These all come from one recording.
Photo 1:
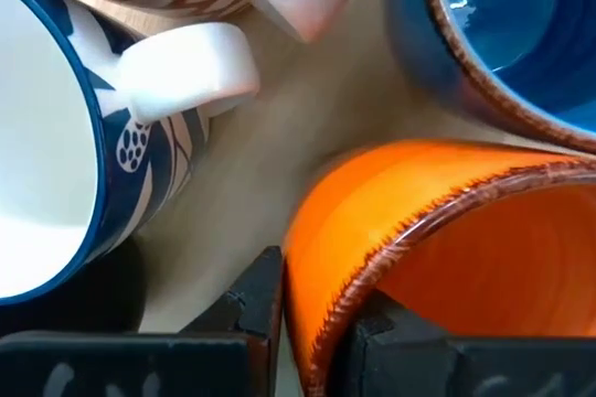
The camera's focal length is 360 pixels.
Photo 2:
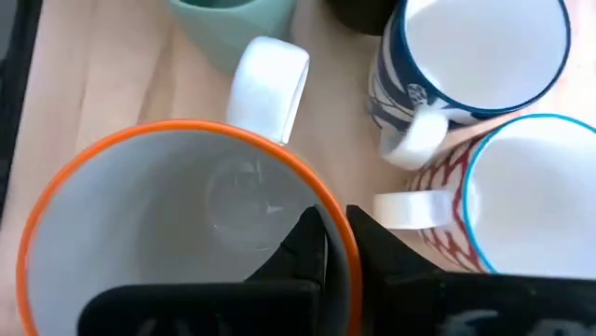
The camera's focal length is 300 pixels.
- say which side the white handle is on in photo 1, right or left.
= left
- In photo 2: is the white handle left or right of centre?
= right
